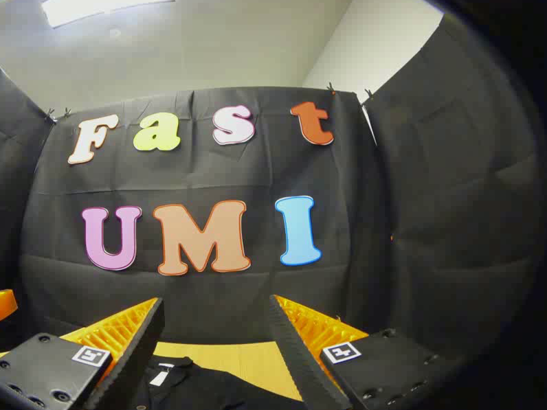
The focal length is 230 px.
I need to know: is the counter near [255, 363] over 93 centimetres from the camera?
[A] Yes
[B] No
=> [B]
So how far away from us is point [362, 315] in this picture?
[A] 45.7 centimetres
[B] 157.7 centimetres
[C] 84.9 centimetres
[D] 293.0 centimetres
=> [C]
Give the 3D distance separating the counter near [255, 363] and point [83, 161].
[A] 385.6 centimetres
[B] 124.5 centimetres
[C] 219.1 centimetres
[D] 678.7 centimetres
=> [B]
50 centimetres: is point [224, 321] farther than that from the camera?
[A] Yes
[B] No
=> [A]
